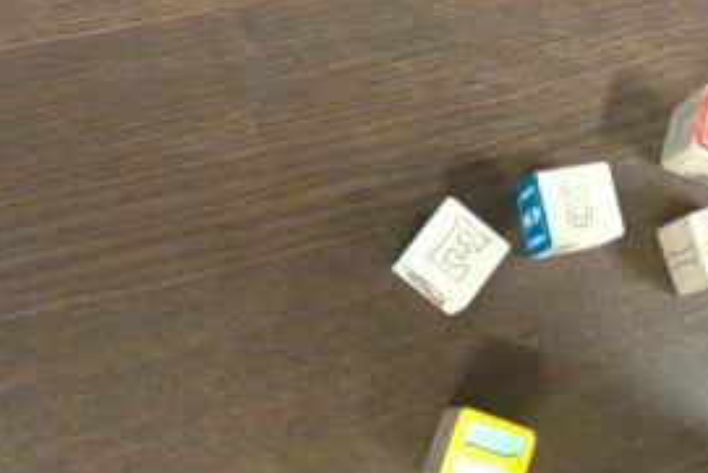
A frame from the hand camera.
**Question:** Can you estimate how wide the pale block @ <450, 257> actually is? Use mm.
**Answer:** 30 millimetres.

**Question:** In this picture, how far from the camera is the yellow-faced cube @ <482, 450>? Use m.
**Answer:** 0.307 metres.

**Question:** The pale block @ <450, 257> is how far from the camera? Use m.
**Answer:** 0.316 metres.

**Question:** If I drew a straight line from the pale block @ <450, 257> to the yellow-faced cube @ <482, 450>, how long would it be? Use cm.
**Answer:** 7.2 centimetres.

